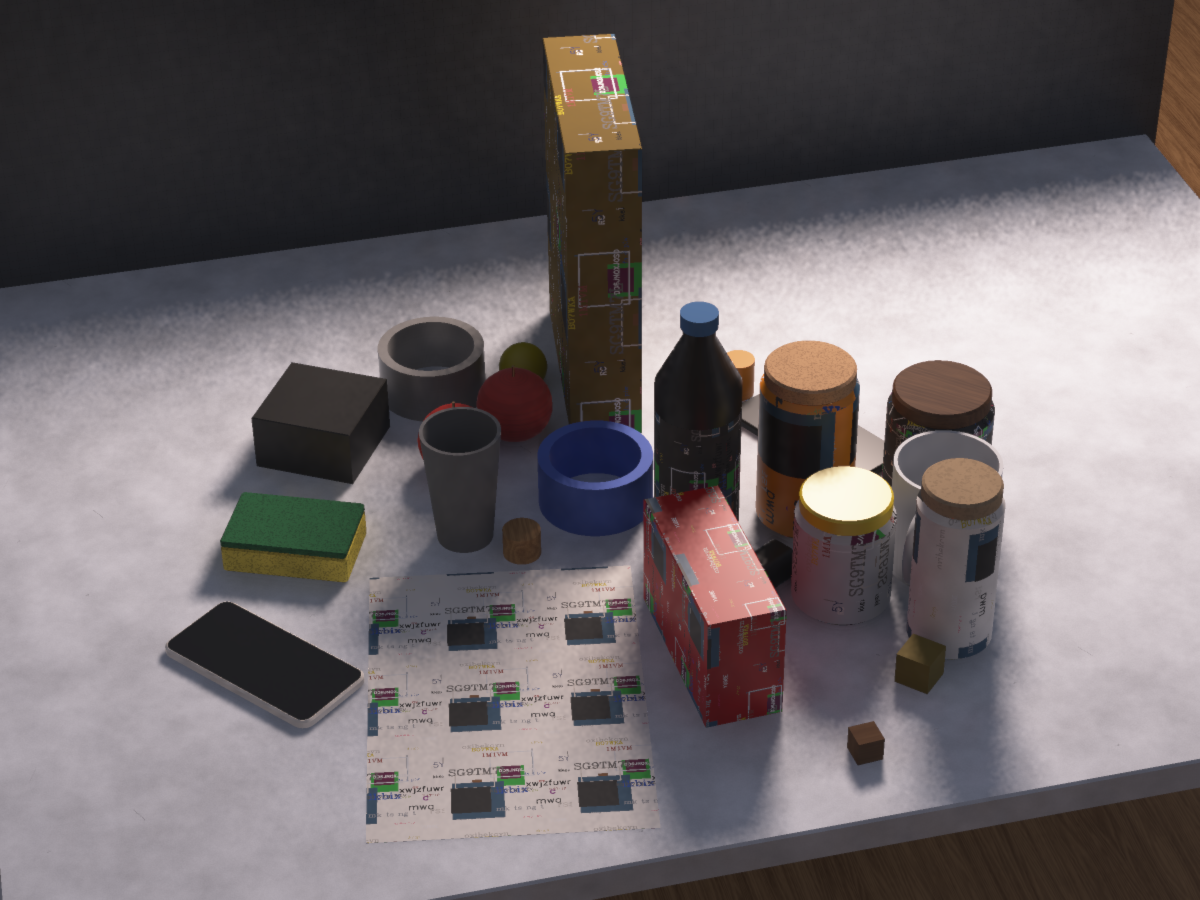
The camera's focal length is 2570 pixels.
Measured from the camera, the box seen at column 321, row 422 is 7.1ft away.
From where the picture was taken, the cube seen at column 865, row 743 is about 6.2ft away.
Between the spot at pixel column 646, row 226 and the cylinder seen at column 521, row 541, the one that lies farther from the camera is the spot at pixel column 646, row 226.
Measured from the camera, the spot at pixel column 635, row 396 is 7.2ft away.
